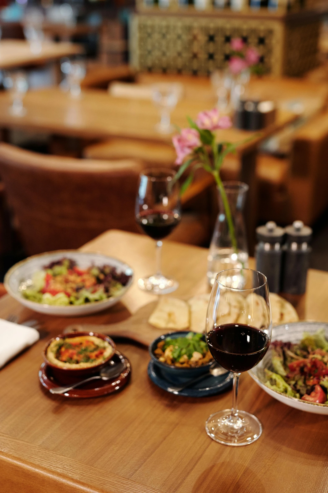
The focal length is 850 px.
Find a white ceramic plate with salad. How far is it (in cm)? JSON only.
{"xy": [69, 282], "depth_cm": 151.6}
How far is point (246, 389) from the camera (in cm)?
127.3
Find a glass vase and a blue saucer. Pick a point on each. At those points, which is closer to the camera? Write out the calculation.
Glass vase: pixel (223, 234), depth ≈ 159.2 cm
Blue saucer: pixel (192, 390), depth ≈ 124.7 cm
Depths: 124.7 < 159.2
Closer to the camera: blue saucer
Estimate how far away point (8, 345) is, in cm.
133.9
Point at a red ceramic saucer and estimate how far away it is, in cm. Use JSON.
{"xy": [89, 386], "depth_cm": 126.6}
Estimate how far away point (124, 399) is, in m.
1.249
